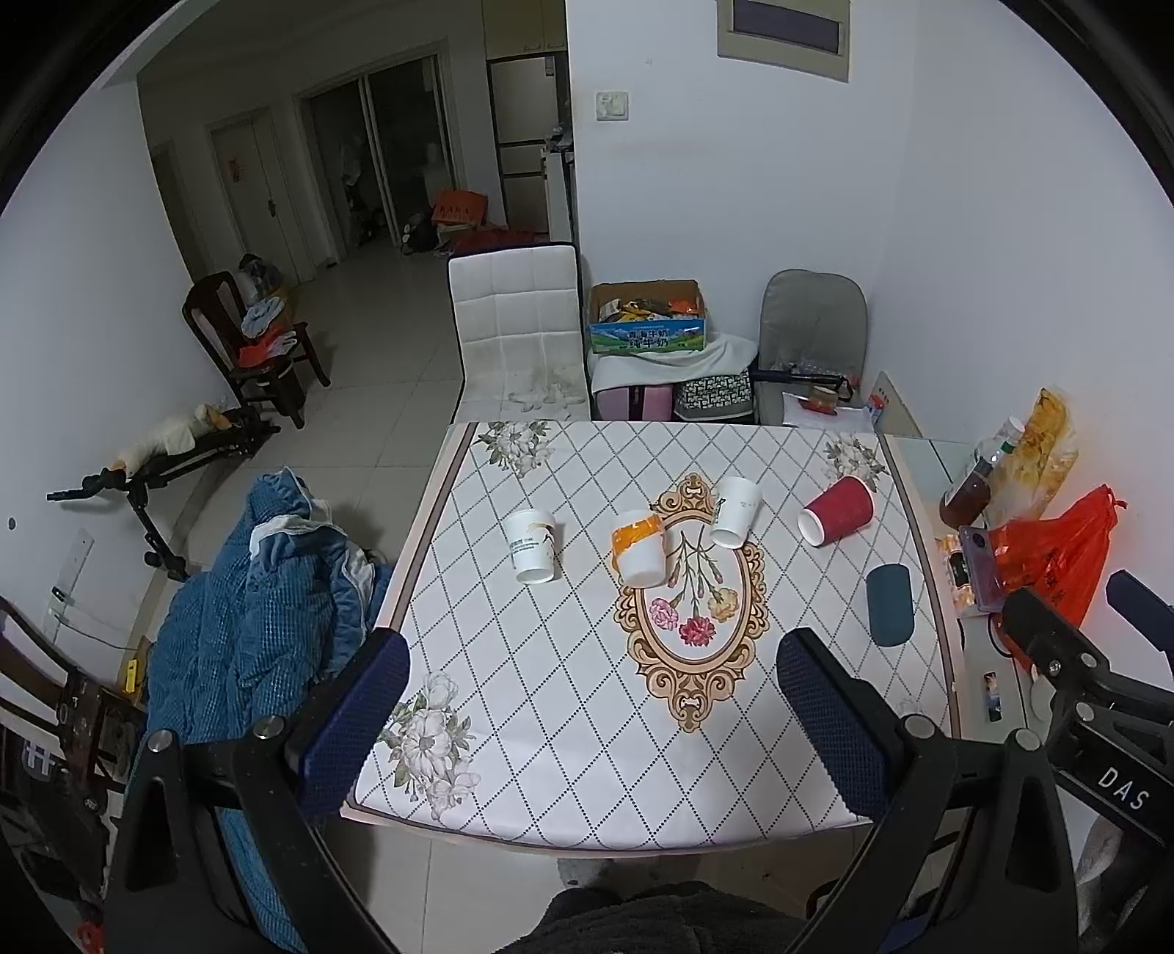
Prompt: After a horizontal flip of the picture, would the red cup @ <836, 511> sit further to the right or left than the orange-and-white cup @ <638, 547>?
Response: left

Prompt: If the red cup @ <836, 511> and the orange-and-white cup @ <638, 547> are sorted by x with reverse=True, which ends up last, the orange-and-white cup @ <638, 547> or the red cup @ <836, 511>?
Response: the orange-and-white cup

